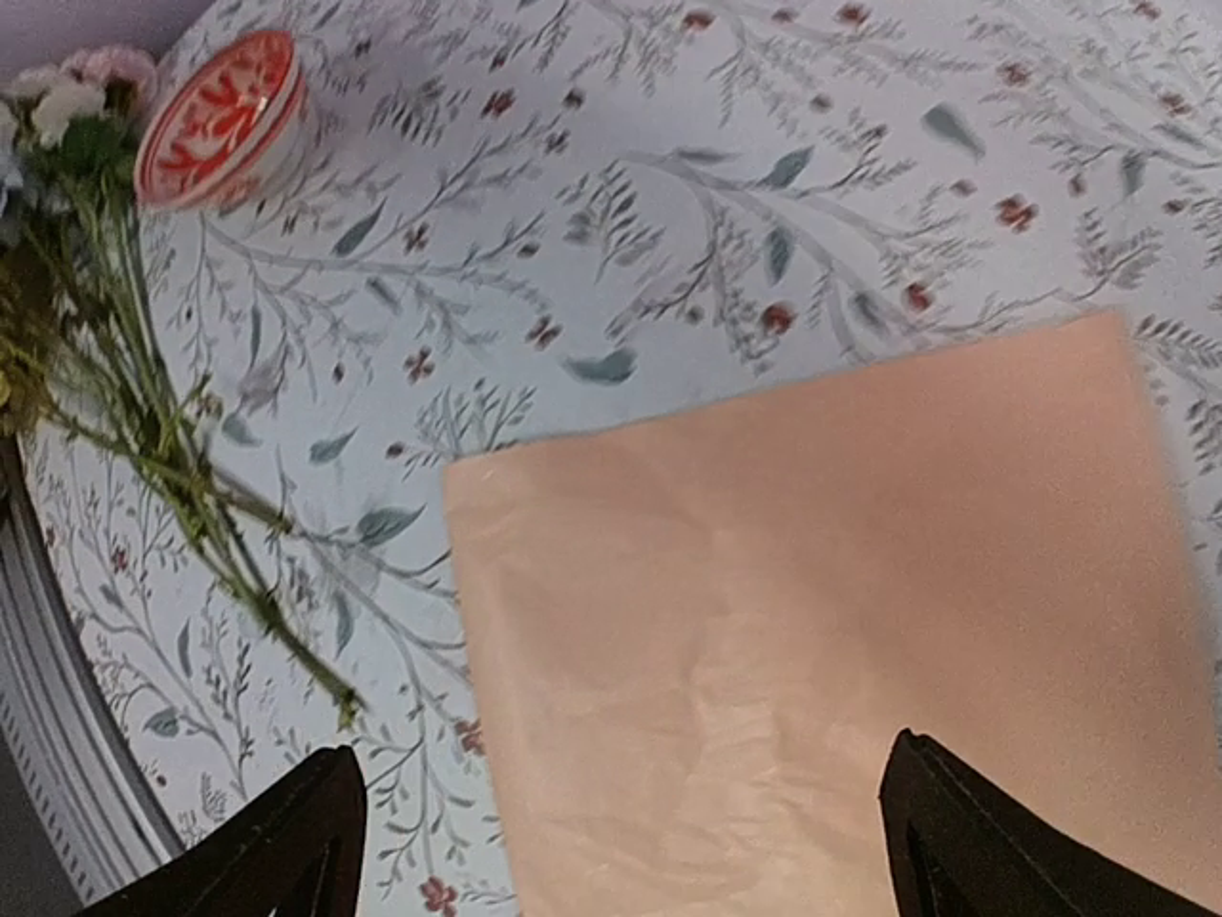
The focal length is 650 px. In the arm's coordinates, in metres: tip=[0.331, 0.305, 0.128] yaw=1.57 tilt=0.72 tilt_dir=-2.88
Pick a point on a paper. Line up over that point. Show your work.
Paper: pixel (718, 597)
Spot straight below the gripper: (702, 697)
Offset right in the picture ≈ 0.007 m
Offset up in the picture ≈ 0.033 m
Picture right, in the arm's axes = (cos(yaw), sin(yaw)) = (cos(1.57), sin(1.57)) = (0.001, 1.000)
Picture up, in the arm's axes = (-sin(yaw), cos(yaw)) = (-1.000, 0.001)
Move = offset right × picture right + offset up × picture up = 0.007 × (0.001, 1.000) + 0.033 × (-1.000, 0.001) = (-0.033, 0.007) m
Goal = tip + move = (0.331, 0.305) + (-0.033, 0.007) = (0.298, 0.312) m
Distance to move = √((-0.033)² + 0.007²) = 0.034 m
Lined up to begin with (within 0.02 m)? 0.034 ≥ 0.02, so no
